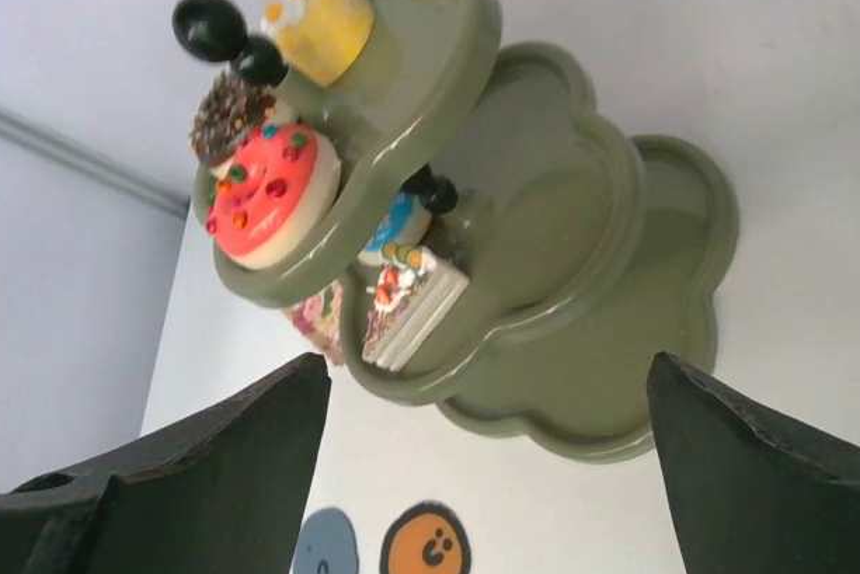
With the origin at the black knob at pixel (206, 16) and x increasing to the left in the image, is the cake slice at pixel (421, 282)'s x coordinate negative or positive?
Negative

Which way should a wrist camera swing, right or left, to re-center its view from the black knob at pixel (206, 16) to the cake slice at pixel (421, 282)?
Right

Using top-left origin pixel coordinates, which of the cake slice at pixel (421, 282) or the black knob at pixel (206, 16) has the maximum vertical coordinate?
The cake slice

